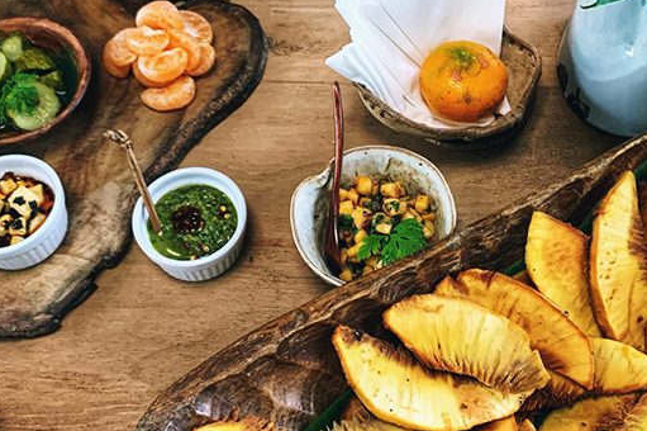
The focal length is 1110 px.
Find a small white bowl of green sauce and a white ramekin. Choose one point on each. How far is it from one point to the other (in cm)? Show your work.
Small white bowl of green sauce: at (193, 223), depth ≈ 67.1 cm
White ramekin: at (27, 245), depth ≈ 65.5 cm
Difference in the image plane ≈ 9.6 cm
Depth difference = 67.1 - 65.5 = 1.6 cm
Total distance = sqrt(difference in the image plane^2 + depth difference^2) = sqrt(9.6^2 + 1.6^2) = 9.7 cm
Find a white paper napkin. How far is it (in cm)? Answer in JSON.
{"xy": [414, 33], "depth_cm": 71.6}
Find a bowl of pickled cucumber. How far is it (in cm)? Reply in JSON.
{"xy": [10, 83], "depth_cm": 71.9}
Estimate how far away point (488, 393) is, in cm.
53.9
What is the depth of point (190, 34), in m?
0.756
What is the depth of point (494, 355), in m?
0.545
